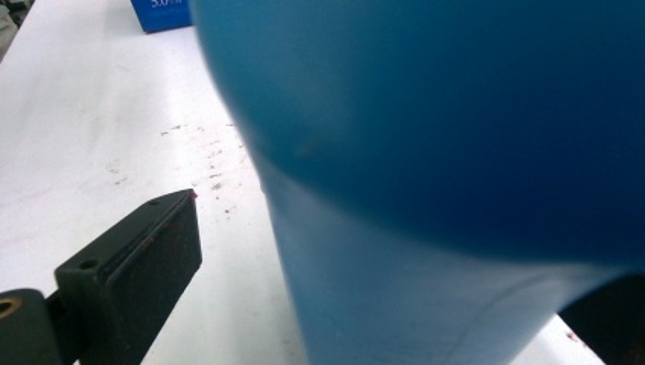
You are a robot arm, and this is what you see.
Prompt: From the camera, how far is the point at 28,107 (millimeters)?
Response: Around 284 millimeters

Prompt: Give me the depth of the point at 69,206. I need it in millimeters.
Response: Around 211 millimeters

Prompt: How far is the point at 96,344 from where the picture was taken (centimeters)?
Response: Around 6.0 centimeters

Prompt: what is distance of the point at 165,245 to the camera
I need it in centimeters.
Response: Around 7.5 centimeters

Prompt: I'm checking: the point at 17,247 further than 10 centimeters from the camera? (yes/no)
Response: Yes

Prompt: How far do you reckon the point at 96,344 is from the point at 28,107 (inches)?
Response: Around 12.7 inches

